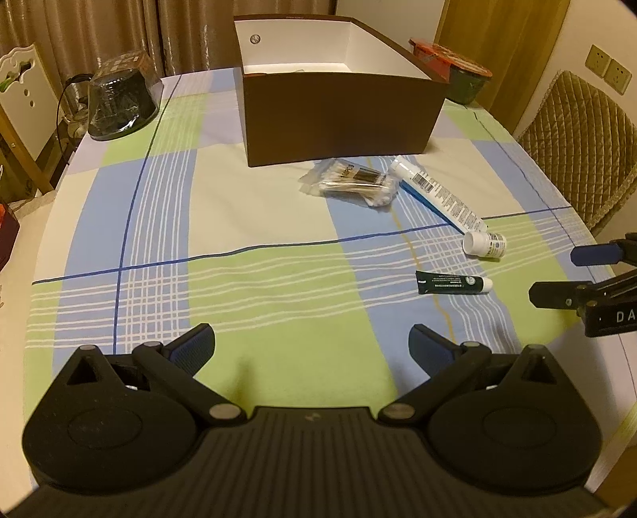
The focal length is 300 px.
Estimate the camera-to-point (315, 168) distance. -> 32.9 cm
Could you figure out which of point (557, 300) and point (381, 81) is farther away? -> Point (381, 81)
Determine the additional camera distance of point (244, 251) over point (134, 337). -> 5.7 cm
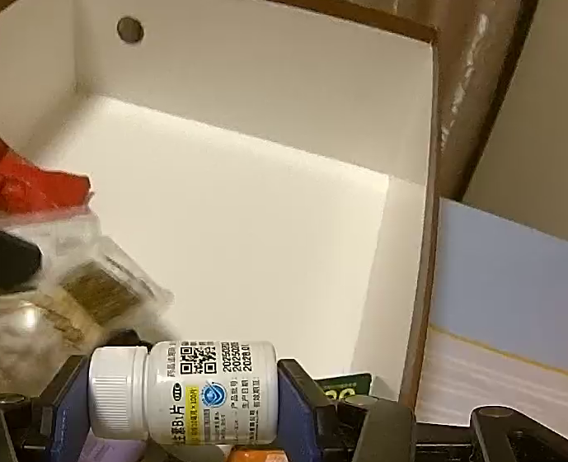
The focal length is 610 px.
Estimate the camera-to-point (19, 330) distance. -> 21.3 cm
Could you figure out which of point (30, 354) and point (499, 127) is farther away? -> Point (499, 127)
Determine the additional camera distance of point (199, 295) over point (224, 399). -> 19.1 cm
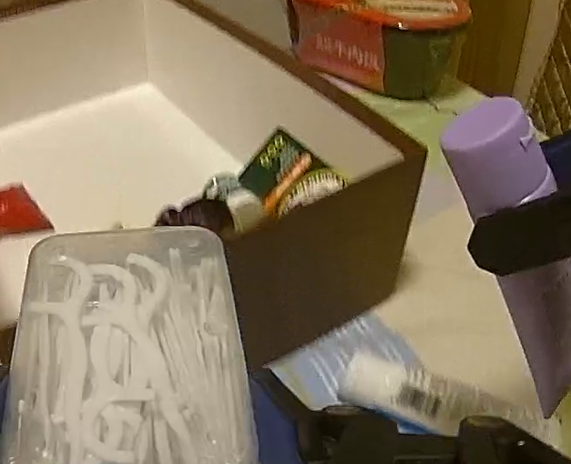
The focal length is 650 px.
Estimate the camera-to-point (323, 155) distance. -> 41.9 cm
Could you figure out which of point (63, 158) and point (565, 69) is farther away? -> Point (565, 69)
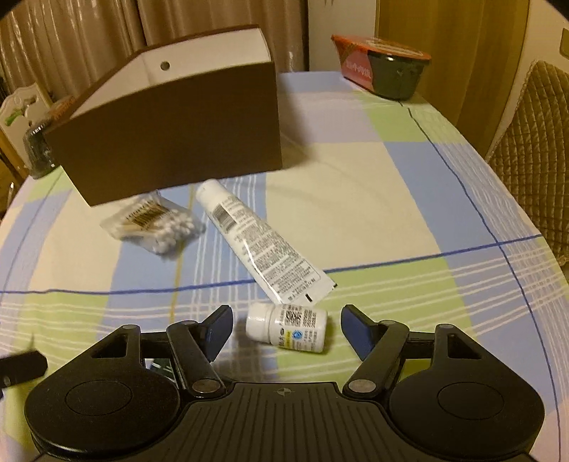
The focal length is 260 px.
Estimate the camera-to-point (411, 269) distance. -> 18.8 cm
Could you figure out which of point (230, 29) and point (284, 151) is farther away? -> Point (230, 29)
